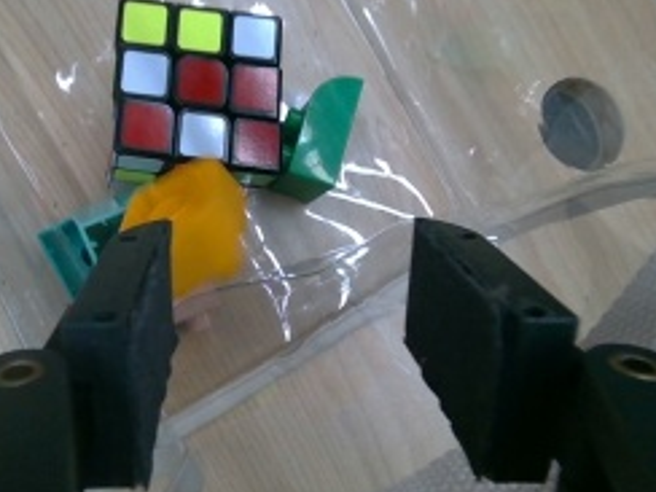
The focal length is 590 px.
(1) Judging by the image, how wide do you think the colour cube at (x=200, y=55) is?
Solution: ~5.5 cm.
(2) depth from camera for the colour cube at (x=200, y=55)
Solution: ~19.5 cm.
